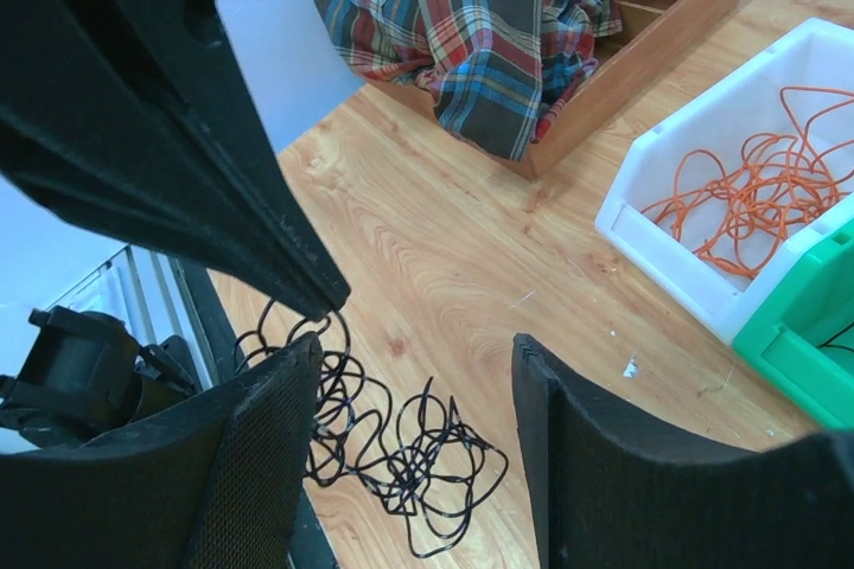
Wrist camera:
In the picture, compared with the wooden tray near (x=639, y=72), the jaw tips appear lower.
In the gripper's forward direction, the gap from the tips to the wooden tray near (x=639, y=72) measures 0.34m.
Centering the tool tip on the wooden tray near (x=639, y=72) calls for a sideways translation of 0.18m right.
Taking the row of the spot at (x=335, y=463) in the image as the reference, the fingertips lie above it.
